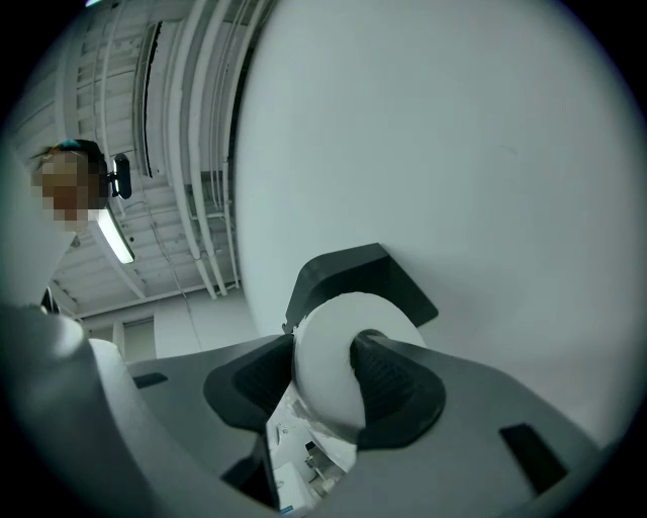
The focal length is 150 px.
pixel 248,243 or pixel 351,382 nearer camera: pixel 351,382
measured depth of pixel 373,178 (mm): 155
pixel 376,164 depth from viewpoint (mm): 147
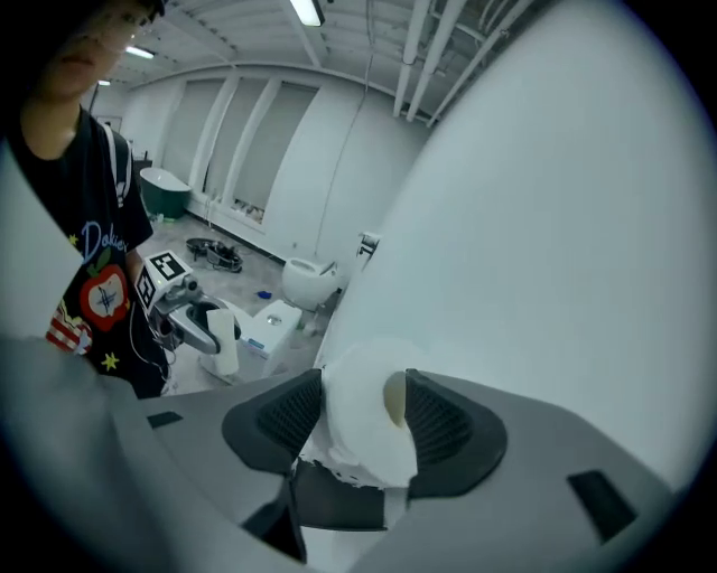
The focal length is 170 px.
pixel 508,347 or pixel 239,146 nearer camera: pixel 508,347
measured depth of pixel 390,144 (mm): 1650
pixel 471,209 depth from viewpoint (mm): 245
